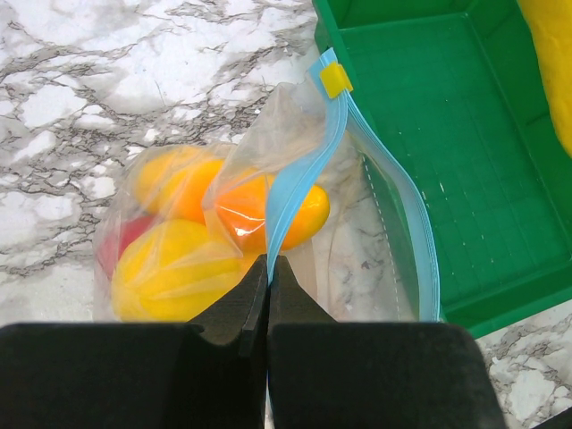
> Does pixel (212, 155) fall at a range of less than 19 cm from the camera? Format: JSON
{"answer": false}
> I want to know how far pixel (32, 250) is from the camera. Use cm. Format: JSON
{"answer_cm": 30.8}
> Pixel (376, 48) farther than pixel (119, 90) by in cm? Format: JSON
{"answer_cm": 6.5}
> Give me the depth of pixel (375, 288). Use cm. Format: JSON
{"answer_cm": 35.6}
